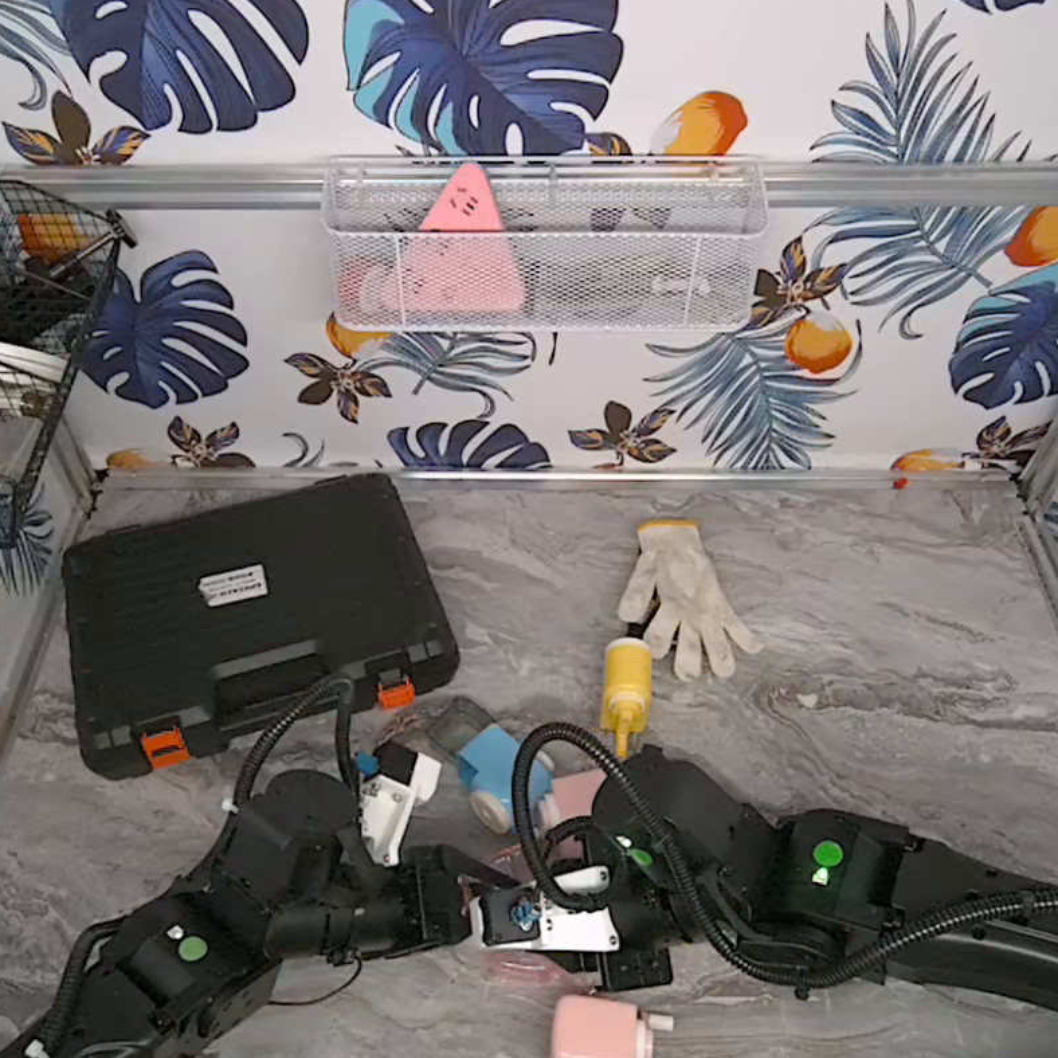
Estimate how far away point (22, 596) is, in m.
1.152
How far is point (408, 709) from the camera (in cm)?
102.1
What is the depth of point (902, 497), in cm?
124.3
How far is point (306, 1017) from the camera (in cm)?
84.6
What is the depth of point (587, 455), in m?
1.267
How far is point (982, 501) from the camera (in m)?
1.228
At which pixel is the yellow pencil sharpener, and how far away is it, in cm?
(627, 698), 95.8 cm
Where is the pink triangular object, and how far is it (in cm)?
(461, 259), 92.3 cm
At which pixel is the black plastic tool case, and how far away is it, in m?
(192, 626), 1.015 m
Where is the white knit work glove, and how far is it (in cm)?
(693, 612), 108.2 cm
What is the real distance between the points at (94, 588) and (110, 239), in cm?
35.1
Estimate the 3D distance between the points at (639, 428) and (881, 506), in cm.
31.0
